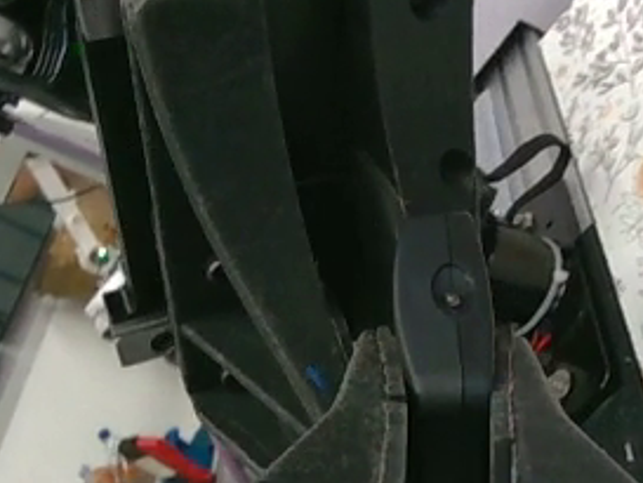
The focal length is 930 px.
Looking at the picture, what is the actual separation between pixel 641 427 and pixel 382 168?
313 millimetres

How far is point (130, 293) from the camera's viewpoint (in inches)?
8.37

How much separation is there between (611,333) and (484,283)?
0.389 metres

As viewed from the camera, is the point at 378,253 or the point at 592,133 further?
the point at 592,133

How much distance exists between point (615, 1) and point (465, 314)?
59.4 centimetres

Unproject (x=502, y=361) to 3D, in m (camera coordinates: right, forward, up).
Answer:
(0.025, 0.125, -0.016)

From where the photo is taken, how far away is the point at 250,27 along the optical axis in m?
0.158

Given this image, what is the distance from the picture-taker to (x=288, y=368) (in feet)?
0.541

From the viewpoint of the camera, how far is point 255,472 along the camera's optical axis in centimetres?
20.2

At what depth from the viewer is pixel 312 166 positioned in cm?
18.9

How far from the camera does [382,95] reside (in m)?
0.168

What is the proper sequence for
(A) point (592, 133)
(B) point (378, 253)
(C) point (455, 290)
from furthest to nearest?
(A) point (592, 133), (B) point (378, 253), (C) point (455, 290)

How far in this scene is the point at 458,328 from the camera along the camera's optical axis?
119 millimetres

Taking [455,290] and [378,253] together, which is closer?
[455,290]

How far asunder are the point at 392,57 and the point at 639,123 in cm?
42.6

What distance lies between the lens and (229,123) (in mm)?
161

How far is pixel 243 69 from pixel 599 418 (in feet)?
1.198

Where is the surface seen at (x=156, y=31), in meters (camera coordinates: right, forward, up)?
(-0.026, 0.154, 0.034)

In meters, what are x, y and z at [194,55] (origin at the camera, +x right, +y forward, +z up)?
(-0.020, 0.157, 0.031)

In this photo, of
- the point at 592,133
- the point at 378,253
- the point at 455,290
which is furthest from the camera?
the point at 592,133

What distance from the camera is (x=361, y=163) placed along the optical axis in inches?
7.16
